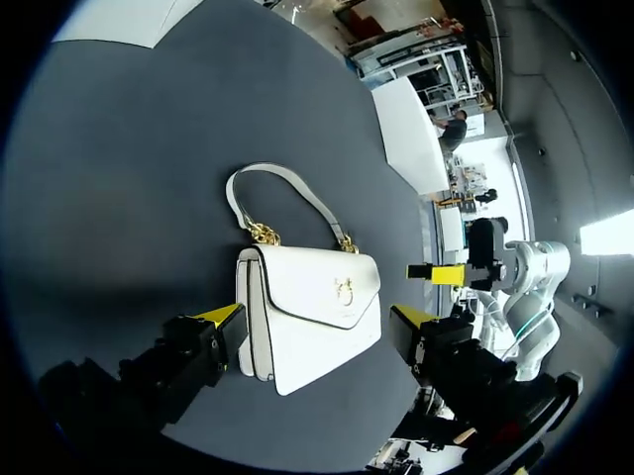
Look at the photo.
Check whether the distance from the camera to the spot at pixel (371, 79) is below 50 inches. no
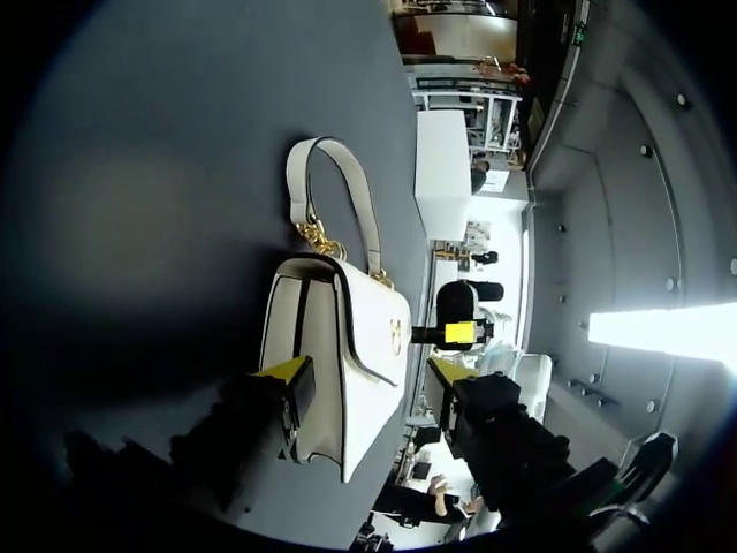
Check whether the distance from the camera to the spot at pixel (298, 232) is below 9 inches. yes
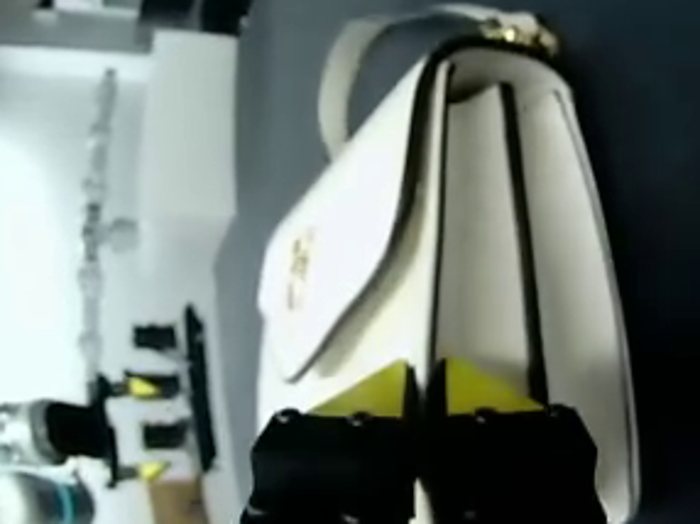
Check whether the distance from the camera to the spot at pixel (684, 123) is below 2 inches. no
